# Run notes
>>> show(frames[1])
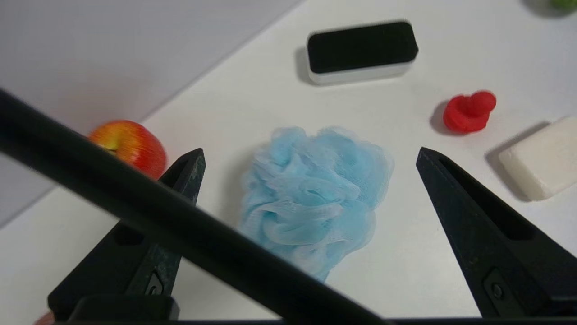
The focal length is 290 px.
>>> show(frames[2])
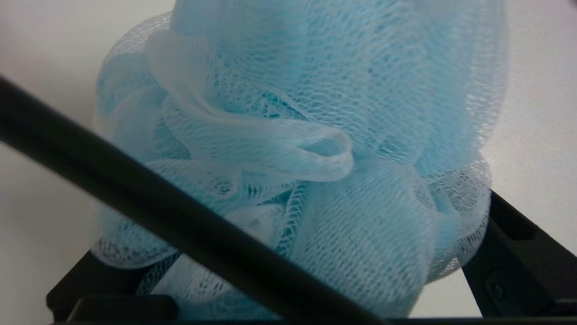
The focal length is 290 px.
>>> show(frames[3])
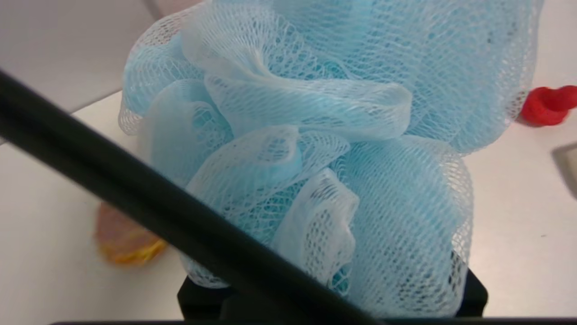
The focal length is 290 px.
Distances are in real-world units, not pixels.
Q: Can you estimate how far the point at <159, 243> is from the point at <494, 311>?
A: 0.35 meters.
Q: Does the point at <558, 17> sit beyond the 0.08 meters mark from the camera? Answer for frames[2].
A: Yep.
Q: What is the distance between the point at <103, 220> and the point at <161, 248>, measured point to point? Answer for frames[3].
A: 0.06 meters.
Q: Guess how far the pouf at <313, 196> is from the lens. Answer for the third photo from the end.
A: 0.24 meters.
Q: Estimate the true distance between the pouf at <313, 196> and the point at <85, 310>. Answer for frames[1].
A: 0.20 meters.
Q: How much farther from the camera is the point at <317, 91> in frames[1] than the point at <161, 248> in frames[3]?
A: 0.06 meters.
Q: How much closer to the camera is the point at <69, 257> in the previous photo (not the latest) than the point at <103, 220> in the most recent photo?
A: 0.12 meters.
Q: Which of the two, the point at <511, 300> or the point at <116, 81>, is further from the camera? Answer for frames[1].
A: The point at <116, 81>.
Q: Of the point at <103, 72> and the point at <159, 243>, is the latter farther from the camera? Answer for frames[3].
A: Nope.
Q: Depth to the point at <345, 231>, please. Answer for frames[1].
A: 0.25 meters.
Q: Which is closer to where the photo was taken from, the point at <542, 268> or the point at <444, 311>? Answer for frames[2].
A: The point at <542, 268>.
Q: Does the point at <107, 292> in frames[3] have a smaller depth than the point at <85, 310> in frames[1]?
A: Nope.
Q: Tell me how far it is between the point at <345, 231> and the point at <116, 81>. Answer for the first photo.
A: 0.29 meters.
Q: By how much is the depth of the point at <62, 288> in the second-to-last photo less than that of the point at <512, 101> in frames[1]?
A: 0.27 meters.
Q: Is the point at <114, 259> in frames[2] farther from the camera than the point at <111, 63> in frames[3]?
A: Nope.
